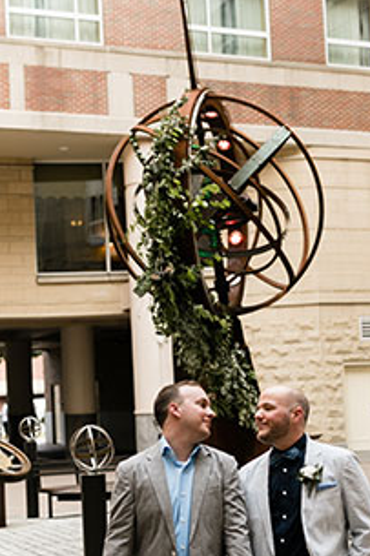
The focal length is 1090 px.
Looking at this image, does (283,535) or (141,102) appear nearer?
(283,535)

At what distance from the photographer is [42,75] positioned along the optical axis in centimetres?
2605

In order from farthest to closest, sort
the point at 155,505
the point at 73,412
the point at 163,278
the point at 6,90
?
the point at 73,412, the point at 6,90, the point at 163,278, the point at 155,505

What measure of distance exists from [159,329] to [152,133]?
1984 millimetres

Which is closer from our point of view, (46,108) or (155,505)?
(155,505)

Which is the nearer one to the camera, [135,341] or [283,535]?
[283,535]

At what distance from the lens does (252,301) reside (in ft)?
93.1

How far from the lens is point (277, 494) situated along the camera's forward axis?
4454 mm

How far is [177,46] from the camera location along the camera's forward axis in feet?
91.2

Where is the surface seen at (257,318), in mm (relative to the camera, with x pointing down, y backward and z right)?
(1036, -28001, 1875)

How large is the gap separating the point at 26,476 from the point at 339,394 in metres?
14.6

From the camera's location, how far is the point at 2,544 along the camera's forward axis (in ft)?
42.4

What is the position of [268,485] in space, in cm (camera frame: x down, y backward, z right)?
(86, -449, 35)

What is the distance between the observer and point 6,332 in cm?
3390

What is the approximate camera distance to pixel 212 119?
38.6 ft

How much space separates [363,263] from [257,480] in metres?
25.1

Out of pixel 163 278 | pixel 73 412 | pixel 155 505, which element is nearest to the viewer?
pixel 155 505

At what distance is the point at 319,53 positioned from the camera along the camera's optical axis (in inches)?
1166

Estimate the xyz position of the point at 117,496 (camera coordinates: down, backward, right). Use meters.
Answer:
(0.88, -4.35, -0.27)

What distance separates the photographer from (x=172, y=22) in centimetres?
2792

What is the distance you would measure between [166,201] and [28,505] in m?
7.32

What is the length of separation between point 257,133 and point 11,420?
12.3 meters

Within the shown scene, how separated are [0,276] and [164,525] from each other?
23.5 m
